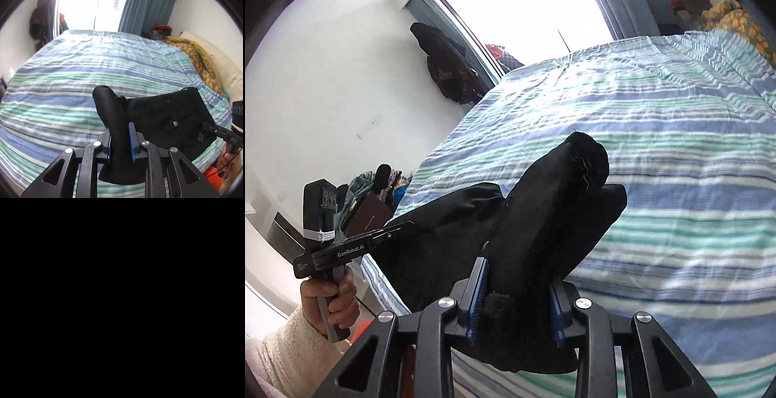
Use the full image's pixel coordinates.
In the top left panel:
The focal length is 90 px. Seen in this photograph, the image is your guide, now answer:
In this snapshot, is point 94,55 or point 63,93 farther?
point 94,55

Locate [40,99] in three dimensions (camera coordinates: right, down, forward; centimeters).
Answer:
(-32.2, -0.6, 27.6)

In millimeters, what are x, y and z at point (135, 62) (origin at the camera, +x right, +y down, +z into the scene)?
(107, -268, 613)

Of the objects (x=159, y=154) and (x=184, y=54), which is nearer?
(x=159, y=154)

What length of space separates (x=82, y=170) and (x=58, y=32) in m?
3.11

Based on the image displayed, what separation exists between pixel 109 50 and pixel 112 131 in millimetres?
712

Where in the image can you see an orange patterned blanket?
(197, 56)

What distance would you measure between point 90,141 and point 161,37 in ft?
7.89

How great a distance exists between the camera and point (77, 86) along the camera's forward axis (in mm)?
353

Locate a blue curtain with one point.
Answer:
(144, 15)

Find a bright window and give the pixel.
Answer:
[90, 13]

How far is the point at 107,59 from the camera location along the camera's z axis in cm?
54.9

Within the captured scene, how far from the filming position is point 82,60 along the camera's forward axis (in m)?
0.49

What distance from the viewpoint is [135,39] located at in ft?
3.61

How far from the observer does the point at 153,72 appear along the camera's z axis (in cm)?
58.6

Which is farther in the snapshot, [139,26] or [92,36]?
[139,26]

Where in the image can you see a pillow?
[218, 60]

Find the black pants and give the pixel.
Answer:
(159,117)

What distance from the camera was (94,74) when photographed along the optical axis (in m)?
0.42

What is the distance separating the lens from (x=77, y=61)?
1.554ft

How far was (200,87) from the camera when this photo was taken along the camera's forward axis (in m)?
0.60

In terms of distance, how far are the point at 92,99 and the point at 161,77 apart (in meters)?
0.47

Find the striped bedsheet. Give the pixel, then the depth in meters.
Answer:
(90,68), 0.449 meters
